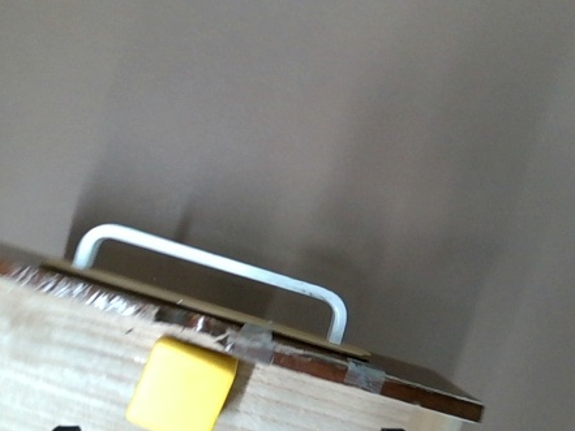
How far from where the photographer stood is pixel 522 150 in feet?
1.474

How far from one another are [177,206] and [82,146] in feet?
0.320

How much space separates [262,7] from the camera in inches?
17.31

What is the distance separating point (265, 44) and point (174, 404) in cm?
30.1

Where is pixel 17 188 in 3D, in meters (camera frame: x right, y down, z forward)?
(-0.236, -0.024, 0.432)

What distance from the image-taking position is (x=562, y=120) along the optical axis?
45.0 cm

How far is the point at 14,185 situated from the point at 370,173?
1.018 ft

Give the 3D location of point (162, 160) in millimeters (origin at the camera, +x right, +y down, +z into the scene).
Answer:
(-109, -47, 437)

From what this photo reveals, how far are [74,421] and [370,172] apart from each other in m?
0.302

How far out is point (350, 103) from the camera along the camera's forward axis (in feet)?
1.455

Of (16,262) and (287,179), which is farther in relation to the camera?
(287,179)

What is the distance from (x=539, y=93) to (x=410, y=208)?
5.83 inches

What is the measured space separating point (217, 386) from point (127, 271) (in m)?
0.181

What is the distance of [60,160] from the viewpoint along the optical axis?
433mm

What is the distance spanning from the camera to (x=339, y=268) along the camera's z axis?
44.3 cm

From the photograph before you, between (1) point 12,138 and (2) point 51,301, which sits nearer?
(2) point 51,301

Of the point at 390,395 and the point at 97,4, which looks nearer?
the point at 390,395

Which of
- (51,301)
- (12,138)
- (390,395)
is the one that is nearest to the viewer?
(390,395)

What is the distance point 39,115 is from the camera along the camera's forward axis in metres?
0.433

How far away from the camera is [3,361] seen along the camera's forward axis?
31.7cm

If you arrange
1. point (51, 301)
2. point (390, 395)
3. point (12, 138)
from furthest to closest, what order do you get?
point (12, 138)
point (51, 301)
point (390, 395)

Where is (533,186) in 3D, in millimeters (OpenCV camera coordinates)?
(214, -24, 450)

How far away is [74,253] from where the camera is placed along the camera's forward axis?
434 mm
